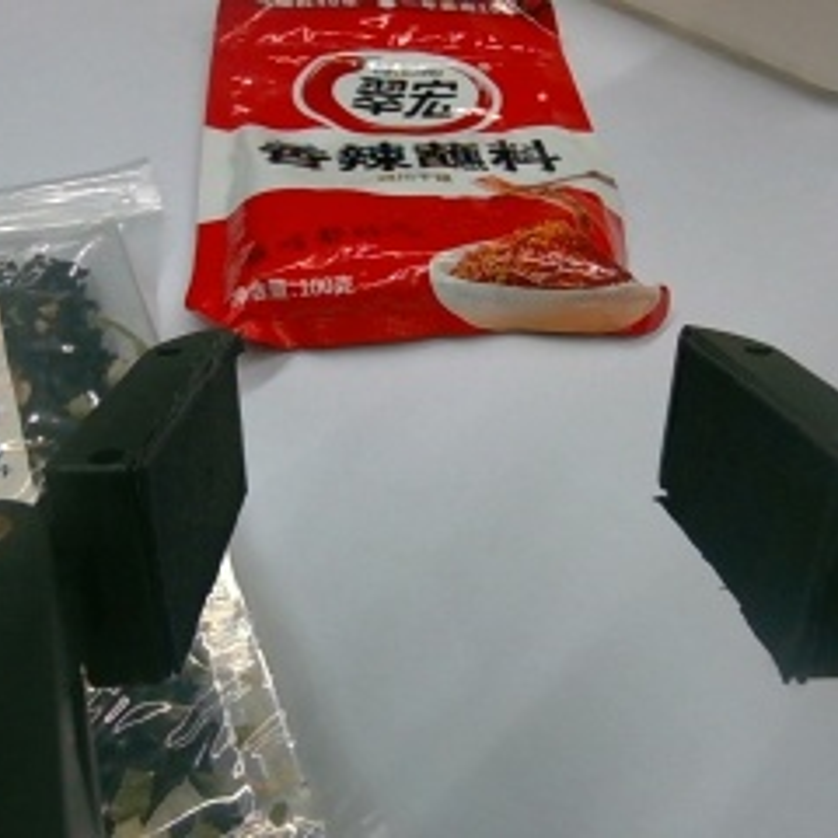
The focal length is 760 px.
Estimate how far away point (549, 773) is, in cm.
16.0
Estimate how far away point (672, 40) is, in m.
0.37
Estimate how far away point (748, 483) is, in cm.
9.1
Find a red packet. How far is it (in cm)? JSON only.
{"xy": [410, 165], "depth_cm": 27.7}
